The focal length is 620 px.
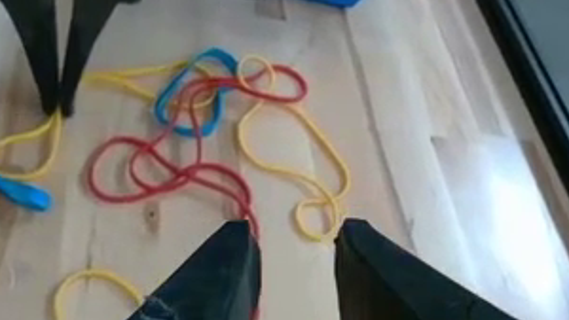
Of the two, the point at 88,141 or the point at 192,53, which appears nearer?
the point at 88,141

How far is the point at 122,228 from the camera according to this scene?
0.930ft

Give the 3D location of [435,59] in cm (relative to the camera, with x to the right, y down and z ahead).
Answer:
(10.9, -7.4, 45.7)

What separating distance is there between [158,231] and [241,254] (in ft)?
0.686

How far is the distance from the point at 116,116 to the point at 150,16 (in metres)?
0.086

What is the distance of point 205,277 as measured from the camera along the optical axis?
8.1cm

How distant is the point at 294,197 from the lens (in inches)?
13.09

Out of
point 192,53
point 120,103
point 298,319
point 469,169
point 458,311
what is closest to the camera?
point 458,311

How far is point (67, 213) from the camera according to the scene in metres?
0.278

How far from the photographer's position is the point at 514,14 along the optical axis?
513 mm

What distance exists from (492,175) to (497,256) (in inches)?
2.44

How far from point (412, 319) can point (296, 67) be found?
334 mm

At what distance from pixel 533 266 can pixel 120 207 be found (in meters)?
0.239

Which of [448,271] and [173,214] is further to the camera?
[448,271]

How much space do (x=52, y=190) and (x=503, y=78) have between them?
34.3 centimetres

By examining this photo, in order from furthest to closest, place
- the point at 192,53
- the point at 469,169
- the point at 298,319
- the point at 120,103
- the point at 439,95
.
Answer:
the point at 439,95 > the point at 469,169 > the point at 192,53 > the point at 120,103 > the point at 298,319

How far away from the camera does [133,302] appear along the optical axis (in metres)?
0.265

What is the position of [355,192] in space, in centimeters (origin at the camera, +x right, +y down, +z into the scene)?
(3.9, 1.8, 35.1)

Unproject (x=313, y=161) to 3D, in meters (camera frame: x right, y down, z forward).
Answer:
(0.016, 0.001, 0.352)

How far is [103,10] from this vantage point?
272 mm

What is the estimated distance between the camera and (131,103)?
330 mm

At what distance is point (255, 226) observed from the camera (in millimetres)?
310
